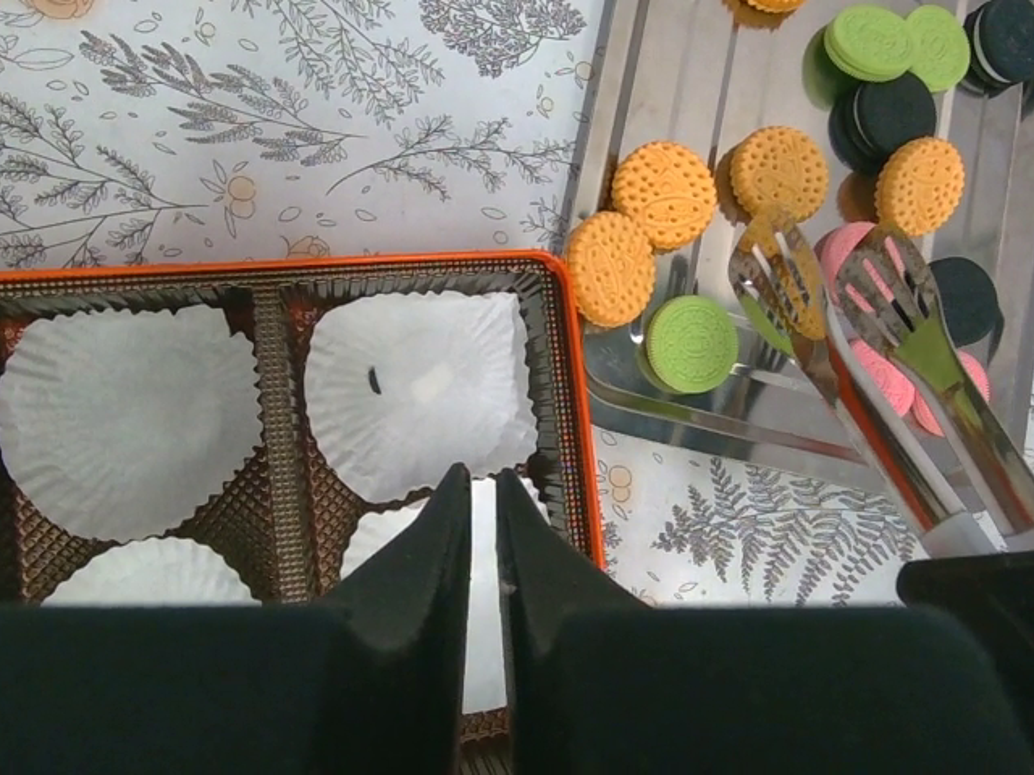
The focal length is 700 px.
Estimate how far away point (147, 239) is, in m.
0.275
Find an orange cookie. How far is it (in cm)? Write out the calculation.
Location: (661, 181)
Edge pixels: (628, 155), (704, 228)
Size in pixels = √((704 - 628)² + (228 - 155)²) = 105 px
Real size ≈ 4.8 cm
Depth = focal length × real size / size in pixels = 700 × 4.8 / 105 = 32.0 cm
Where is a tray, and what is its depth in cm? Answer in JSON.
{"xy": [713, 71], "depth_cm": 33.6}
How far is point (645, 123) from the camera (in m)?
0.326
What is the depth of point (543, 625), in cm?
7.0
